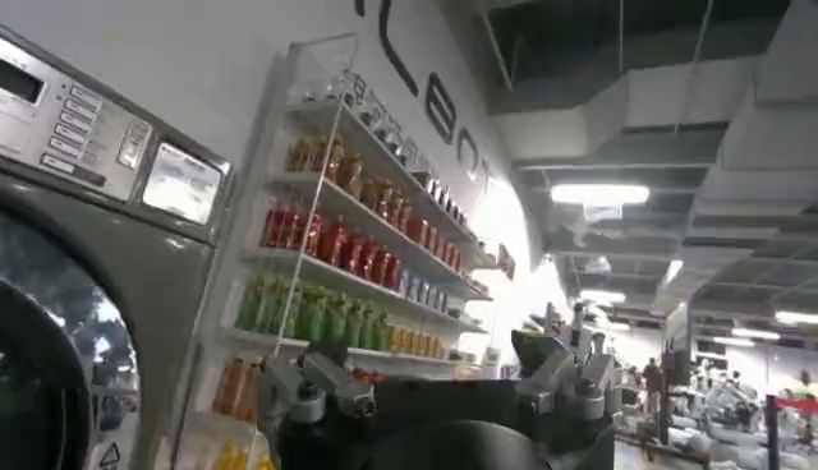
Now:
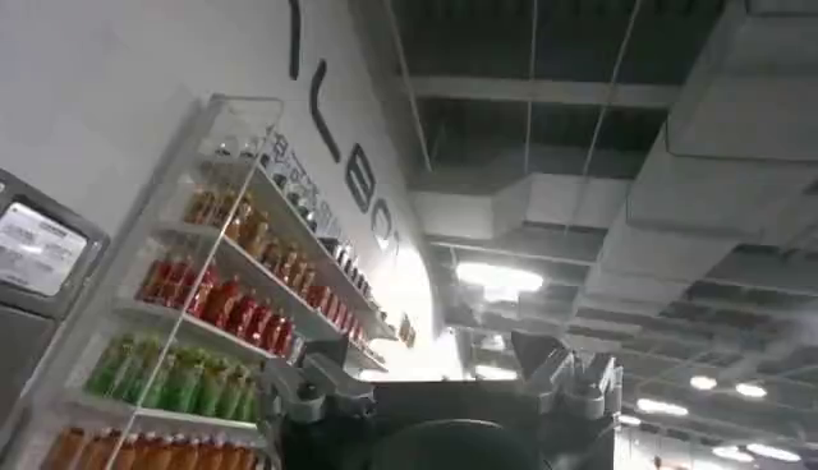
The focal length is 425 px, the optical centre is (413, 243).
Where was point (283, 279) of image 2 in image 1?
[382, 216]
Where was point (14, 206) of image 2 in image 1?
[163, 145]
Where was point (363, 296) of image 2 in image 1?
[460, 227]
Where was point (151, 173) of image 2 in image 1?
[251, 130]
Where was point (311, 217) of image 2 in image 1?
[399, 153]
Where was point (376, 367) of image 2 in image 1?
[481, 296]
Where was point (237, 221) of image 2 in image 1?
[332, 164]
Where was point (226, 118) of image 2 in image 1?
[306, 64]
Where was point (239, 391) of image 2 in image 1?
[359, 323]
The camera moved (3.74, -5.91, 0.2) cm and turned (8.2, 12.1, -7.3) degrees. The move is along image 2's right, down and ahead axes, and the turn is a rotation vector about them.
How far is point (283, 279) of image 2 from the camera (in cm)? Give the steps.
Match in image 1: (382, 216)
Lens distortion: small
With the camera's turn undone = (382, 216) rotated by (-8.2, -12.1, 7.3) degrees = (289, 267)
Shift in y = 267 - 279 = -12 px
Pixels from centre = 267 - 243 = 24 px
Depth = (focal length * move down - pixels from centre * move ahead) / shift = (425 * (-5.91) - 24 * 0.2) / (-12) = (-2511.75 - 4.8) / (-12) = -2516.55 / (-12) = 209.7 cm
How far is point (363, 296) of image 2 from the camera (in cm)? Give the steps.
Match in image 1: (460, 227)
Lens distortion: small
With the camera's turn undone = (460, 227) rotated by (-8.2, -12.1, 7.3) degrees = (368, 288)
Shift in y = 288 - 296 = -8 px, too small to triangulate
Depth: about 318.9 cm
